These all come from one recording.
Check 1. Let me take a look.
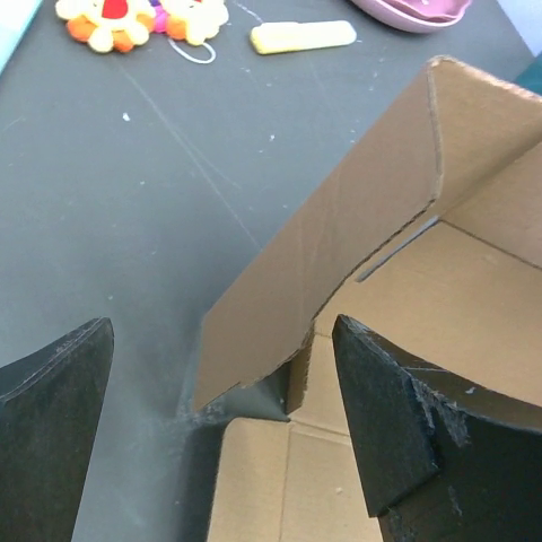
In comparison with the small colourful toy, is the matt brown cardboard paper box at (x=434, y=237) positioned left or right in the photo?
Right
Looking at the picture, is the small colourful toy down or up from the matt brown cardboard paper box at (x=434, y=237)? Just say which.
Up
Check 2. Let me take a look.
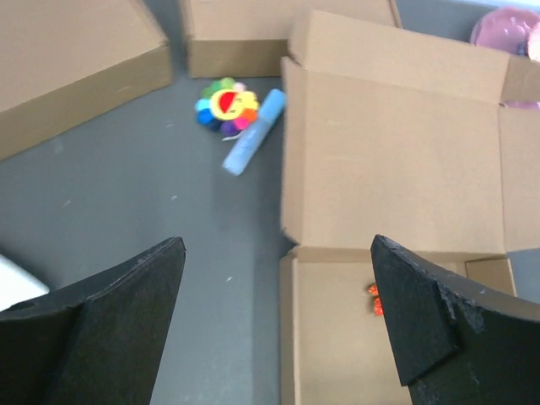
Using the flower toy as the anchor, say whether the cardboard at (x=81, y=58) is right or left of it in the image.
Left
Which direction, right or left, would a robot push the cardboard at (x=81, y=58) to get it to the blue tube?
Right
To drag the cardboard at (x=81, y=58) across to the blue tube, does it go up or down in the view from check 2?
Down
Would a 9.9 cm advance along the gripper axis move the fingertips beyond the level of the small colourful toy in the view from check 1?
Nope
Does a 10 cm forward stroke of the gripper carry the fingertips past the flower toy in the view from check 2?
Nope
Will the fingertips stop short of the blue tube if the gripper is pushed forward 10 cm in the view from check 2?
Yep
